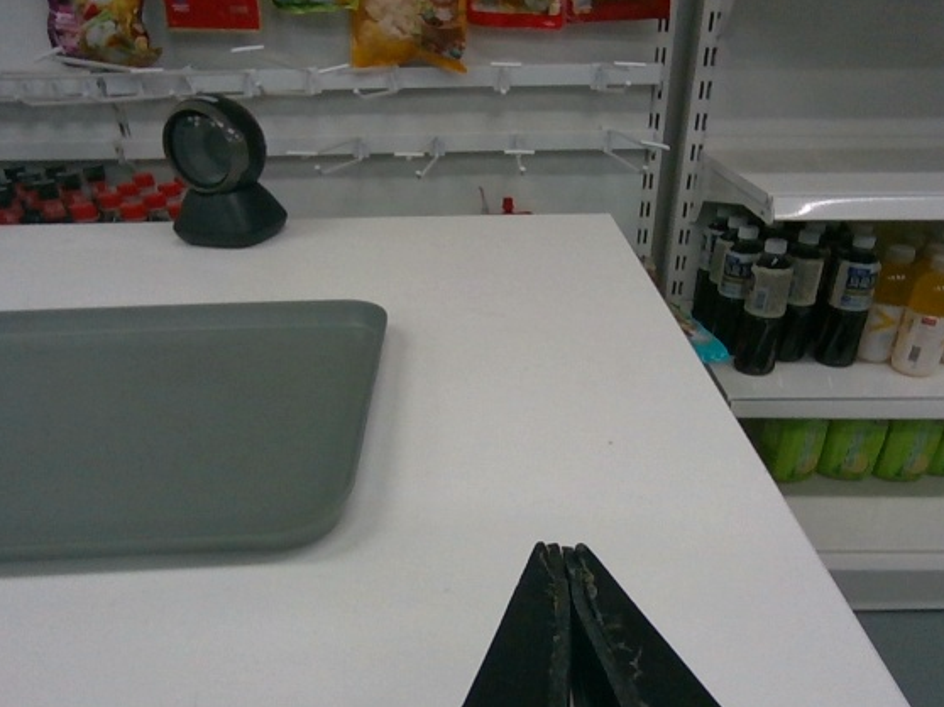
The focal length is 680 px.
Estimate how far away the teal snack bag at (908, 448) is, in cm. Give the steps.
Physical size ≈ 9.4 cm
Edge pixels: (885, 440), (932, 457)
Size in pixels = √((932 - 885)² + (457 - 440)²) = 50 px
Depth = focal length × physical size / size in pixels = 680 × 9.4 / 50 = 127.8 cm
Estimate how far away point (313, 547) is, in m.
0.304
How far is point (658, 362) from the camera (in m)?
0.460
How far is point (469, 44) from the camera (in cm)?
108.1
